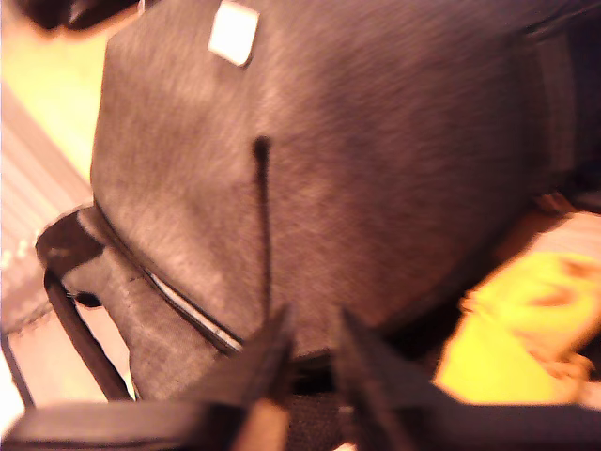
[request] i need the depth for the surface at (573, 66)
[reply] Estimated at 293 millimetres.
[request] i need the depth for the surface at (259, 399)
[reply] Estimated at 81 millimetres.
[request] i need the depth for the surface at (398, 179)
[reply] Estimated at 260 millimetres.
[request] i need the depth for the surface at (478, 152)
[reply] Estimated at 273 millimetres.
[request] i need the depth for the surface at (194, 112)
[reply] Estimated at 287 millimetres.
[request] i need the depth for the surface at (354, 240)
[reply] Estimated at 257 millimetres.
